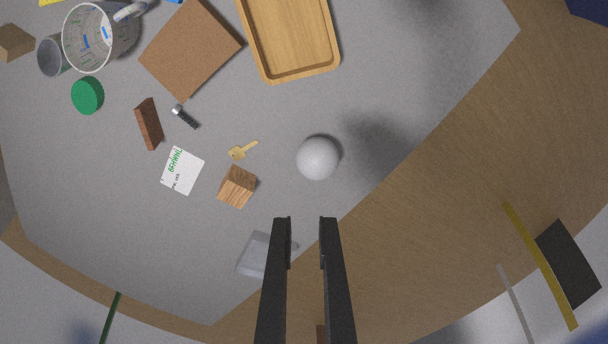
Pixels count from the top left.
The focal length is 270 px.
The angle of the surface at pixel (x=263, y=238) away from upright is 1 degree.
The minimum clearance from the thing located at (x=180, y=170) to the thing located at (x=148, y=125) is 0.019m.
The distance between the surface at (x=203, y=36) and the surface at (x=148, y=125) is 0.139m.
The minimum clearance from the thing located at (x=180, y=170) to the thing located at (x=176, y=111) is 0.046m.
